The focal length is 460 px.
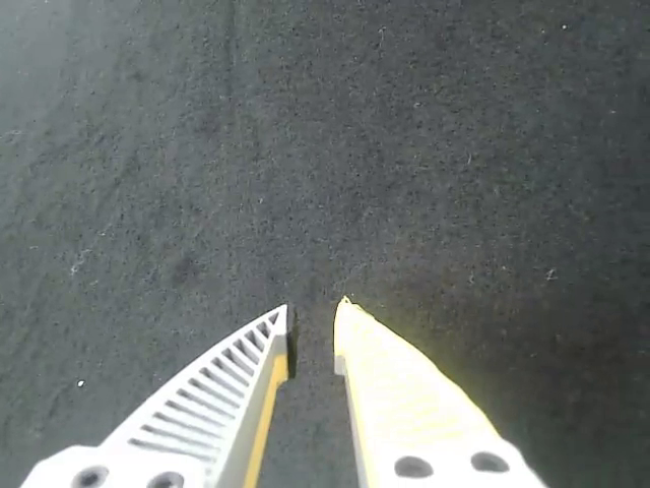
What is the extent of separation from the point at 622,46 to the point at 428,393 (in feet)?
0.490

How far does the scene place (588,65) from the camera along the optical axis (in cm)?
16.4

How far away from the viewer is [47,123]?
237 mm

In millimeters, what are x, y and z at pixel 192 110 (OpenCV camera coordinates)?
(-55, -58, 211)

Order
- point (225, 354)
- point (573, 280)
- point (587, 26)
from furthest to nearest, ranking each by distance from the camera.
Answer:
point (587, 26) > point (573, 280) > point (225, 354)

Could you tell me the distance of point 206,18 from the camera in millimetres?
226

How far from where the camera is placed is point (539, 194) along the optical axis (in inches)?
6.13

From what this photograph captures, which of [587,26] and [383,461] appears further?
[587,26]

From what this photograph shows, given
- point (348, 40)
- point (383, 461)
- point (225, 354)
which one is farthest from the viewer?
point (348, 40)

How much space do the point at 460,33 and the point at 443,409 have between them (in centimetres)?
15.2

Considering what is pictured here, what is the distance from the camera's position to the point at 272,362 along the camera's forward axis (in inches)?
4.11

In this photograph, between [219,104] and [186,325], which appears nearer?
[186,325]

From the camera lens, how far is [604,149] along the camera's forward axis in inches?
6.05

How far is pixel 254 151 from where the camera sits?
0.194 meters

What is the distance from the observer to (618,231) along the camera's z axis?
0.145 m

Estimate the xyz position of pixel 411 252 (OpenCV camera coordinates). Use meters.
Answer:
(0.034, 0.005, 0.162)

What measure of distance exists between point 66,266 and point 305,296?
0.114 m

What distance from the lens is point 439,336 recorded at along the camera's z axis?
151mm

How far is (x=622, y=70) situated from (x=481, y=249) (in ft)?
0.263

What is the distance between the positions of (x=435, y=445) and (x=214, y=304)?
118 mm

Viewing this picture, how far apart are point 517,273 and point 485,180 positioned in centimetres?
3.4

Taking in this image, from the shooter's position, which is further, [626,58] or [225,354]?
[626,58]

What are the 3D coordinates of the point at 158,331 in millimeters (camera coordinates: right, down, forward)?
(-61, 37, 183)
